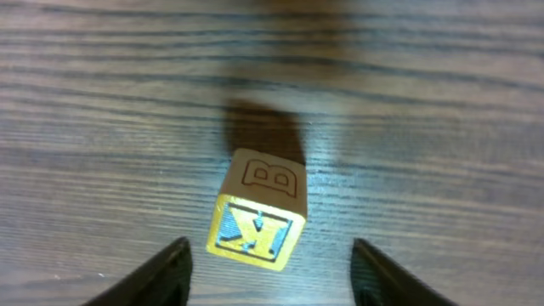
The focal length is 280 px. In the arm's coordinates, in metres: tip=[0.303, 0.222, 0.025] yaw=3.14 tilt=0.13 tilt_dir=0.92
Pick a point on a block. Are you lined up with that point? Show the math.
Block: at (261, 211)
Where the gripper would land: (269, 247)
Error right in the picture ≈ -0.003 m
Error up in the picture ≈ 0.015 m
Picture right, in the arm's axes = (cos(yaw), sin(yaw)) = (cos(3.14), sin(3.14)) = (-1.000, 0.002)
Picture up, in the arm's axes = (-sin(yaw), cos(yaw)) = (-0.002, -1.000)
Move = error right * picture right + error up * picture up = -0.003 * (-1.000, 0.002) + 0.015 * (-0.002, -1.000) = (0.003, -0.015) m
New position = tip + move = (0.303, 0.222) + (0.003, -0.015) = (0.306, 0.207) m
Distance to move = sqrt(0.003^2 + (-0.015)^2) = 0.015 m
Lined up (within 0.02 m)? 0.015 < 0.02, so yes
